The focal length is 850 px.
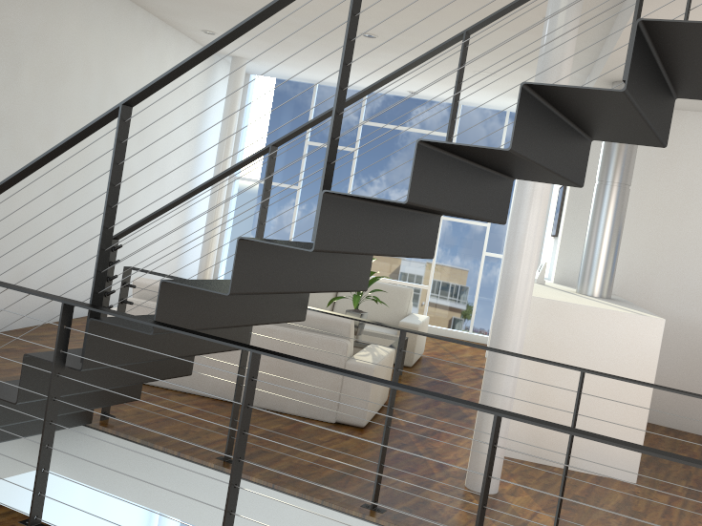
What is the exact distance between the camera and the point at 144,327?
2598mm

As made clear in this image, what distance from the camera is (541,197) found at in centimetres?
363

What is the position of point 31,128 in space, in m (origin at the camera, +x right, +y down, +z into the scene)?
(-2.01, -0.85, 5.35)

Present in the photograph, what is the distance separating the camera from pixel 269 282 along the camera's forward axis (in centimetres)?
258

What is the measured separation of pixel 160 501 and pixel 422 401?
2.19 meters

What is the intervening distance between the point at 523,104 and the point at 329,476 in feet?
6.75

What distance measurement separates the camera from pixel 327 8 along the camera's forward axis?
549 cm

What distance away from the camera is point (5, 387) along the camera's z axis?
293 cm

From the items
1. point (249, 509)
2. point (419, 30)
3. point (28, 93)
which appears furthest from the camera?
point (419, 30)

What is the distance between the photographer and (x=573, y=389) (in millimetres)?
4315

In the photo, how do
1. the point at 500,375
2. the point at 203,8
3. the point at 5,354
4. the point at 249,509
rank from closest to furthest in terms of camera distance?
the point at 249,509
the point at 500,375
the point at 5,354
the point at 203,8

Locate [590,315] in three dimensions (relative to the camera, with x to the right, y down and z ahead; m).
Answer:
(1.22, 0.27, 4.29)

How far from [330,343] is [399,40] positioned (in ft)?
8.74

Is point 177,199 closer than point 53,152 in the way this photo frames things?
No

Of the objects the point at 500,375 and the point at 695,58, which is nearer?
the point at 695,58

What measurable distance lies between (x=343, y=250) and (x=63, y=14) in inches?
153

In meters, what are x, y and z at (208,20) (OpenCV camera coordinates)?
(-1.10, -1.88, 6.56)

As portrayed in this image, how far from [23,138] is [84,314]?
1.67 meters

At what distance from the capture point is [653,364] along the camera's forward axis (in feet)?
13.9

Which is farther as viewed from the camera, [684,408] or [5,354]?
[684,408]

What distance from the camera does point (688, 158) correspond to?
5.84m

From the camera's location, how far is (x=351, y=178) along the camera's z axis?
8.96 metres

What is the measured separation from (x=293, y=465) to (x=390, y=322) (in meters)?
3.45
